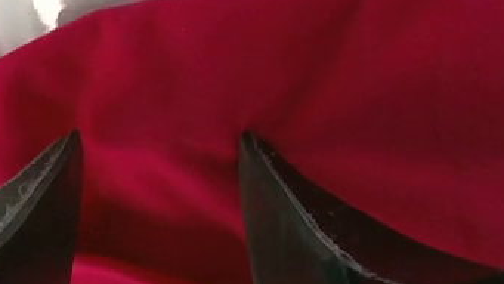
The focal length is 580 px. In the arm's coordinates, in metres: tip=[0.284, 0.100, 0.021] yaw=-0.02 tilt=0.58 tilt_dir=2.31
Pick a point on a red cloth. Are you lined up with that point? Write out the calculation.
Red cloth: at (454, 104)
Spot straight below the gripper: (165, 143)
Offset right in the image ≈ 0.065 m
Offset up in the image ≈ 0.024 m
Image right, in the arm's axes = (cos(yaw), sin(yaw)) = (cos(-0.02), sin(-0.02)) = (1.000, -0.020)
Image up, in the arm's axes = (-sin(yaw), cos(yaw)) = (0.020, 1.000)
Move = offset right × image right + offset up × image up = 0.065 × (1.000, -0.020) + 0.024 × (0.020, 1.000) = (0.065, 0.023) m
New position = tip + move = (0.284, 0.100) + (0.065, 0.023) = (0.349, 0.123) m
Length of the move = √(0.065² + 0.023²) = 0.069 m
Lined up (within 0.02 m)? 0.069 ≥ 0.02, so no
